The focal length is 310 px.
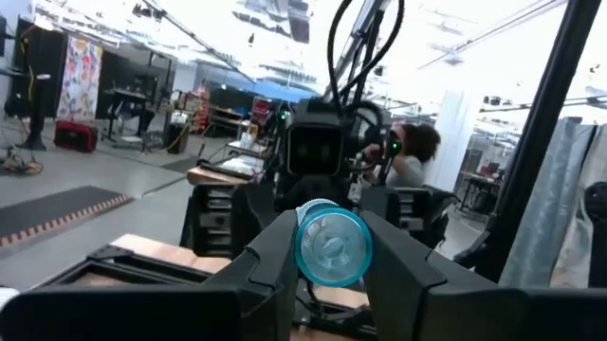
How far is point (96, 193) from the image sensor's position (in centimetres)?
307.3

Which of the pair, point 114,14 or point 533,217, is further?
point 114,14

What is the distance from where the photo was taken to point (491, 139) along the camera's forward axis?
183.98 inches

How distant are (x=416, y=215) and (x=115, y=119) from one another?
5.859m

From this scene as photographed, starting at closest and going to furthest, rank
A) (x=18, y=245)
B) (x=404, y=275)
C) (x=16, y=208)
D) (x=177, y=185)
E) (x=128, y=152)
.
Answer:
(x=404, y=275), (x=18, y=245), (x=16, y=208), (x=177, y=185), (x=128, y=152)

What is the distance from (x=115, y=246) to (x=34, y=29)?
14.108ft

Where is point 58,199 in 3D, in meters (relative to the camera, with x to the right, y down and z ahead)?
(-2.243, 0.240, 2.754)

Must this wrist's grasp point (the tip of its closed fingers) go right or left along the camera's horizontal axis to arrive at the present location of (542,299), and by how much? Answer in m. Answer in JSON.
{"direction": "right", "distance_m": 0.017}

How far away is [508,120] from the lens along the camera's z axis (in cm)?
458.5

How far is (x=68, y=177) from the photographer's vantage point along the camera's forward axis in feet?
10.787

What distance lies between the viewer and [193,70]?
5.236 m

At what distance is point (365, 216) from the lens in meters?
0.100

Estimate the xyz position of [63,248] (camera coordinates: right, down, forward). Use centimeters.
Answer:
(-166.2, 52.0, 208.0)

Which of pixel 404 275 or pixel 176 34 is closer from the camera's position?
pixel 404 275

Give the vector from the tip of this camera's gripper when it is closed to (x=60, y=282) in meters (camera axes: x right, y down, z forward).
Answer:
(-0.426, 0.168, 0.405)

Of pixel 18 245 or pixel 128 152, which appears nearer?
pixel 18 245

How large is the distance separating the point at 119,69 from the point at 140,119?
86.8 cm

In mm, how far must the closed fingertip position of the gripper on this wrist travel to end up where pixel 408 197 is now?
169

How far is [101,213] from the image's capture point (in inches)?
106.68

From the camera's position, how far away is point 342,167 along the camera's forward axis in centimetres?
24.3

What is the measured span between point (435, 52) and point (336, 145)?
4.989 meters

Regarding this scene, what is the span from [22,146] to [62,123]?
68.9 cm

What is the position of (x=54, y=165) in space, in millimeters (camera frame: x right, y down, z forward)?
(-2937, -90, 3551)

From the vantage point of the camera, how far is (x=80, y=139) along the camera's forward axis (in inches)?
168.38

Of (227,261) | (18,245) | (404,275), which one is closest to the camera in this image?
(404,275)

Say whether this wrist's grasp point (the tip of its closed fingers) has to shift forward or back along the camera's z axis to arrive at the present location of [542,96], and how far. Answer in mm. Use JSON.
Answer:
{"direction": "forward", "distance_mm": 402}

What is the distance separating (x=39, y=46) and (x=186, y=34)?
2.112m
